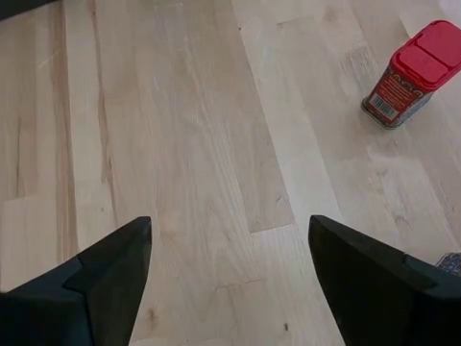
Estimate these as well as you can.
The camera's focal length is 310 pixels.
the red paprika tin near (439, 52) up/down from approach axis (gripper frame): up: 61 millimetres
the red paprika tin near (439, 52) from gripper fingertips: 278 millimetres
